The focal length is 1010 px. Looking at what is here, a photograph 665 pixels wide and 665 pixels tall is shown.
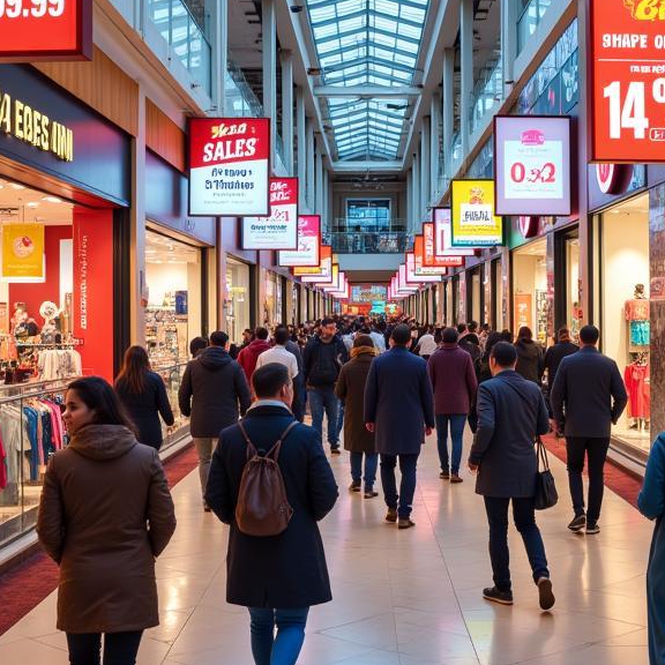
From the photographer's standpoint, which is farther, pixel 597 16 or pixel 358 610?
pixel 597 16

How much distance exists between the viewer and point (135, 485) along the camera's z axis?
3818 millimetres

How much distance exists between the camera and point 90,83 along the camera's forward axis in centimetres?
1128

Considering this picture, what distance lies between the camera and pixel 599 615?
6034 millimetres

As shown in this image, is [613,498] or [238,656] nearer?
[238,656]

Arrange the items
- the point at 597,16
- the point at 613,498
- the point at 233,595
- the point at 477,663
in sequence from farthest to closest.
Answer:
1. the point at 613,498
2. the point at 597,16
3. the point at 477,663
4. the point at 233,595

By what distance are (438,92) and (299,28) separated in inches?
361

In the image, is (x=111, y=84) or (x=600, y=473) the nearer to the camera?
(x=600, y=473)

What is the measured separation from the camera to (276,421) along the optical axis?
431 centimetres

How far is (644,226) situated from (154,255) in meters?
10.7

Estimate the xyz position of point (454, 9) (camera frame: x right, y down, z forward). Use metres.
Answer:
(3.24, -8.57, 26.56)

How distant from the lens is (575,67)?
46.5 ft

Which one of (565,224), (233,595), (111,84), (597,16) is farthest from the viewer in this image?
(565,224)

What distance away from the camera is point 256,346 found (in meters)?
12.2

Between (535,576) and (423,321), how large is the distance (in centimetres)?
4229

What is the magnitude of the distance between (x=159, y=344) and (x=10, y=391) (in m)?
7.97

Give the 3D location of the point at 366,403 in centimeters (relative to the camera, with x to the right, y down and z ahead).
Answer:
(29, 60, 862)

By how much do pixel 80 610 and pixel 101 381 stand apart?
0.83 metres

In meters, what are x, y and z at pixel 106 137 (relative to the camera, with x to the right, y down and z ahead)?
(-2.71, -2.35, 12.29)

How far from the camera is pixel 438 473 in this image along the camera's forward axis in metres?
11.9

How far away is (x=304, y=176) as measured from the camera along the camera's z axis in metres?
39.3

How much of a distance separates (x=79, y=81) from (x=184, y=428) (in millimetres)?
6234

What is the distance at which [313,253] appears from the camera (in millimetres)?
27188
